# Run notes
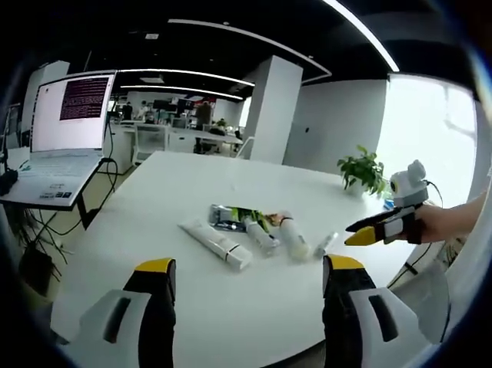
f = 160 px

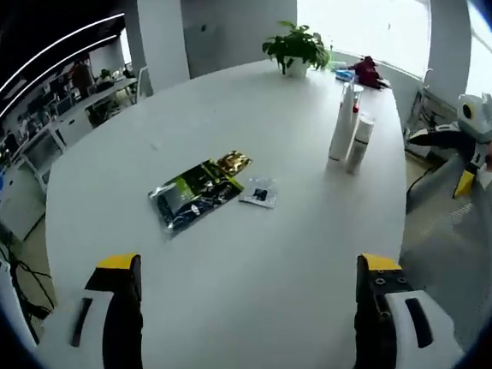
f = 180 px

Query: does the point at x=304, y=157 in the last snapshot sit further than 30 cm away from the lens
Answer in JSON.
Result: {"value": true}
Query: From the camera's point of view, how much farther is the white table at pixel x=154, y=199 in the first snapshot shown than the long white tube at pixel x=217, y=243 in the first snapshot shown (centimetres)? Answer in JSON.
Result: {"value_cm": 13.1}
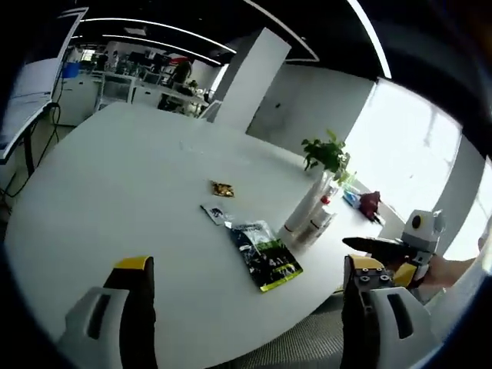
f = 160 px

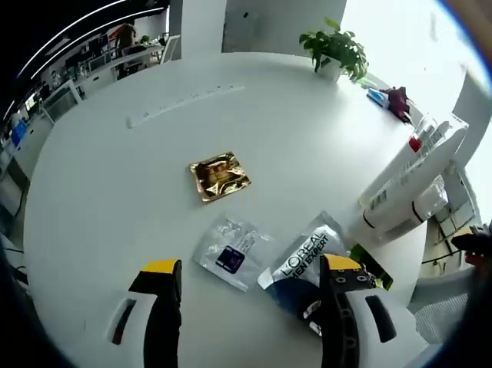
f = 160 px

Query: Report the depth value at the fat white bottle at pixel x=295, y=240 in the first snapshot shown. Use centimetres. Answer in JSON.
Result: {"value_cm": 35.7}
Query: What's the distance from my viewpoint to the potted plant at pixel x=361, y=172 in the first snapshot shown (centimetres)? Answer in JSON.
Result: {"value_cm": 89.0}
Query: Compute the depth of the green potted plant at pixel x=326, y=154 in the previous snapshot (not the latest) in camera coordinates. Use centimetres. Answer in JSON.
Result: {"value_cm": 96.7}
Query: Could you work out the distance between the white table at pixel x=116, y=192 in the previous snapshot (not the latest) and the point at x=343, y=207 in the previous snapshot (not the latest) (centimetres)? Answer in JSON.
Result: {"value_cm": 105.4}
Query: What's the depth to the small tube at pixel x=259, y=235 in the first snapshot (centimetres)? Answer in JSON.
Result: {"value_cm": 36.6}
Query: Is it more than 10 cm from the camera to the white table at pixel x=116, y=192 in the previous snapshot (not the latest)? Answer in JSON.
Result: {"value": true}
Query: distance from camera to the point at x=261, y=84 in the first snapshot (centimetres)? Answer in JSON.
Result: {"value_cm": 275.9}
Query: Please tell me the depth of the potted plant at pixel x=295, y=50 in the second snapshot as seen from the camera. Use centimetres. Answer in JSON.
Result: {"value_cm": 74.6}
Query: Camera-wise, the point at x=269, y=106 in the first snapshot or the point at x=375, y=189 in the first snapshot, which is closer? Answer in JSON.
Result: {"value": "point at x=375, y=189 in the first snapshot"}
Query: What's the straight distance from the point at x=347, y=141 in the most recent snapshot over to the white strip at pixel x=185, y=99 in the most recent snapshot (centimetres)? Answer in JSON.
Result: {"value_cm": 38.0}
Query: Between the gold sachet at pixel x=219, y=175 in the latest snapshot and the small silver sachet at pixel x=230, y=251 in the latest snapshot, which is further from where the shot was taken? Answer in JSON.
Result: {"value": "gold sachet"}
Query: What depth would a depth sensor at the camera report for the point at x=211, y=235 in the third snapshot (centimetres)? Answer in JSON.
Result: {"value_cm": 28.7}
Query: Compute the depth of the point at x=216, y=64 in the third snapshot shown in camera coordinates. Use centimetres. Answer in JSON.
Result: {"value_cm": 458.3}
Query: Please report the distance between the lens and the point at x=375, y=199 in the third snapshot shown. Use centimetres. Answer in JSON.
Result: {"value_cm": 98.1}
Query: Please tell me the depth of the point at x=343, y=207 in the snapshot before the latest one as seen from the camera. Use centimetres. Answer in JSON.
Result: {"value_cm": 87.0}
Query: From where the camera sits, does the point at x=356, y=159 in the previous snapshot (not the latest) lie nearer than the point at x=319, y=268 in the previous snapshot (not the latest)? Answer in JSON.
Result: {"value": false}
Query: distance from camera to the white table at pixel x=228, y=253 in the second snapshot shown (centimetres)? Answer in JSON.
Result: {"value_cm": 24.7}
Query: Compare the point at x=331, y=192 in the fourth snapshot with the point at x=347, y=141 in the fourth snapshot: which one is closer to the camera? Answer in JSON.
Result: {"value": "point at x=331, y=192 in the fourth snapshot"}
